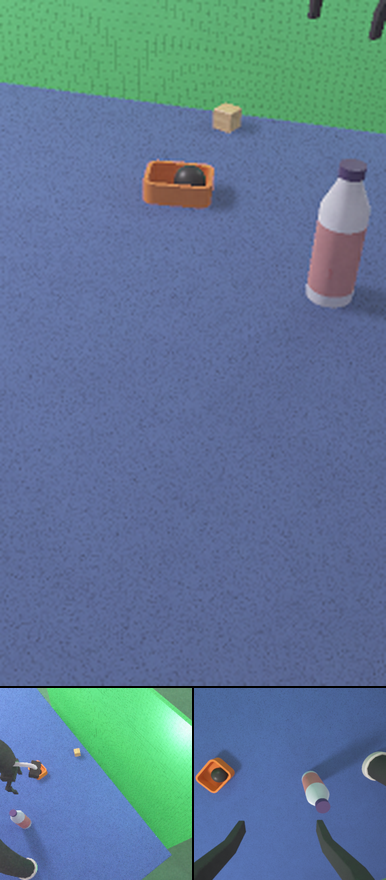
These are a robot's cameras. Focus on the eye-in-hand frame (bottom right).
(1) Does the bottle at (316, 791) appear on the right-hand side relative to the gripper?
Solution: yes
(2) The ball at (219, 775) closer than 60cm to the fingertips?
Solution: yes
(3) Side offset from my fingertips to the tray at (206, 776), in centimetres?
Solution: Should be 26.0cm left.
(4) Would moving the gripper 20cm in its pointing direction leave it still before the tray at (206, 776)?
Solution: yes
